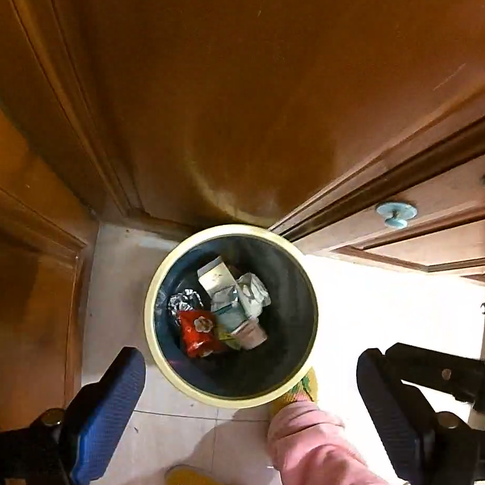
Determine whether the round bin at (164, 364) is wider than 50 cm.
no
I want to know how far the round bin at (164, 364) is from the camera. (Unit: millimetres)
approximately 375 mm
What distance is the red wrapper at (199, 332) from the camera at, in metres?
approximately 0.545 m
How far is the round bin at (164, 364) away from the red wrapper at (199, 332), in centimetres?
approximately 17.2 cm
